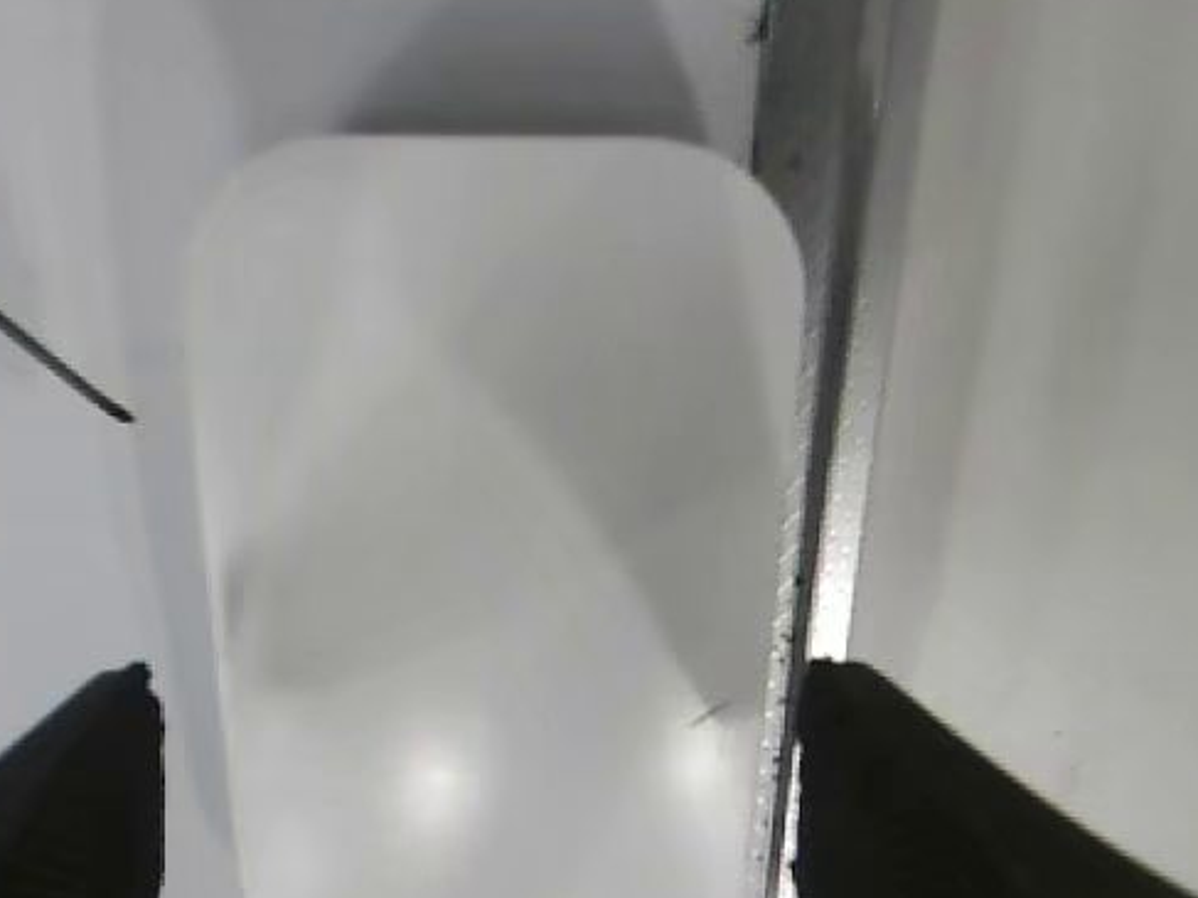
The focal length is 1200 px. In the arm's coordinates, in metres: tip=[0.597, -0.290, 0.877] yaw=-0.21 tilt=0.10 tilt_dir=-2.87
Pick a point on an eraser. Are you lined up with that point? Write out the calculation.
Eraser: at (495, 611)
Going straight down, the gripper lands at: (485, 626)
Offset right in the picture ~ 0.002 m
Offset up in the picture ~ 0.002 m
Picture right, in the arm's axes = (cos(yaw), sin(yaw)) = (cos(-0.21), sin(-0.21)) = (0.978, -0.208)
Picture up, in the arm's axes = (-sin(yaw), cos(yaw)) = (0.208, 0.978)
Move = offset right * picture right + offset up * picture up = 0.002 * (0.978, -0.208) + 0.002 * (0.208, 0.978) = (0.002, 0.002) m
Goal = tip + move = (0.597, -0.290) + (0.002, 0.002) = (0.599, -0.288) m
Length of the move = sqrt(0.002**2 + 0.002**2) = 0.003 m
Lined up (within 0.02 m)? 0.003 < 0.02, so yes
